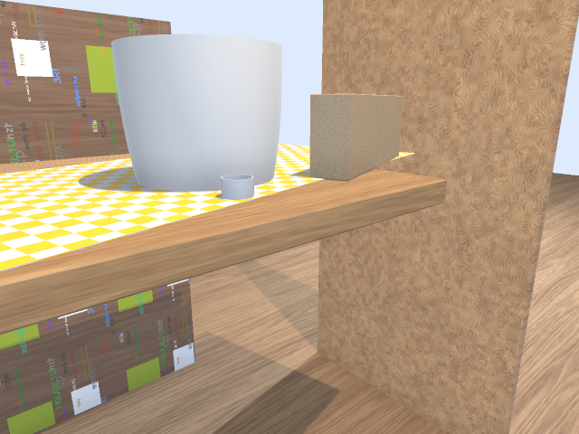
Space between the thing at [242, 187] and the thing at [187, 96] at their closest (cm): 1.4
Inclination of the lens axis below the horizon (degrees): 16
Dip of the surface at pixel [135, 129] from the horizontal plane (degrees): 85
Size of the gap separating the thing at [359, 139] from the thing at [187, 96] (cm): 3.3
